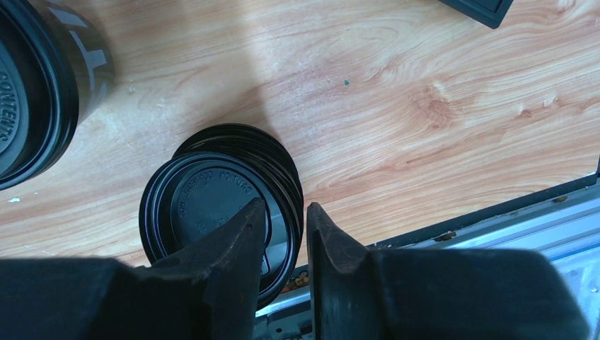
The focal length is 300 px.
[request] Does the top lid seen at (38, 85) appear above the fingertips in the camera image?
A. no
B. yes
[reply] B. yes
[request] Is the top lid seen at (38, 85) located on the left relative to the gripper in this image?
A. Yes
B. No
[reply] A. Yes
